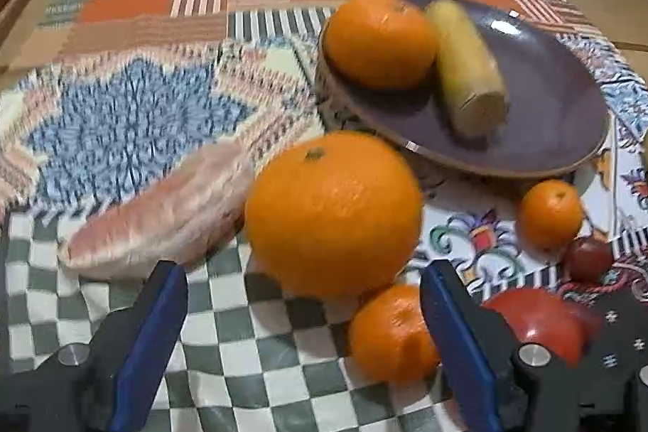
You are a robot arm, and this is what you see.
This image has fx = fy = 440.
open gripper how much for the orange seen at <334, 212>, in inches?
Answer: I'd say 2.4 in.
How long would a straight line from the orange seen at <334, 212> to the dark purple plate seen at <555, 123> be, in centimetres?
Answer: About 18.6 cm, straight-line.
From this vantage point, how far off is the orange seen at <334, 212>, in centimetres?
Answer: About 13.6 cm.
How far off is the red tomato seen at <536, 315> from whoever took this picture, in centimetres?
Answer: 12.4 cm from the camera.
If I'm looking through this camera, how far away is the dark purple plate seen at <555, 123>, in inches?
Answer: Roughly 9.5 in from the viewpoint.
